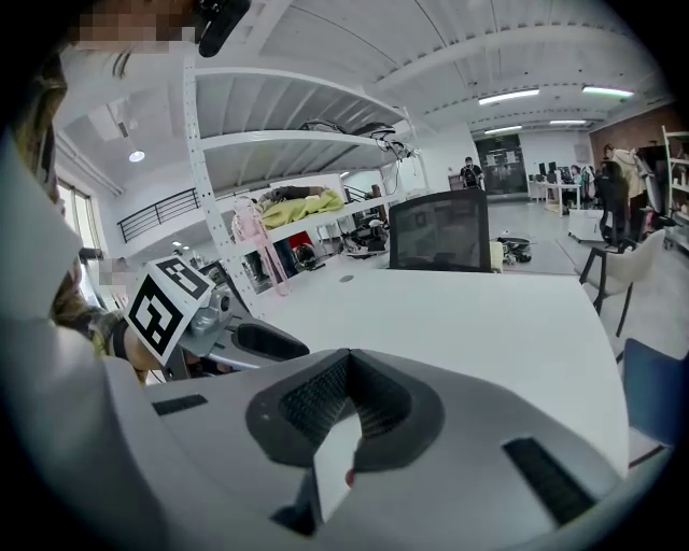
Of the pair the surface at (249, 232) and the surface at (381, 197), the one farther out is the surface at (381, 197).
The distance from the camera to the surface at (496, 279) is 32.9 cm.
Between the surface at (429, 149) and the surface at (487, 269), the nearer to the camera turns out to be the surface at (487, 269).
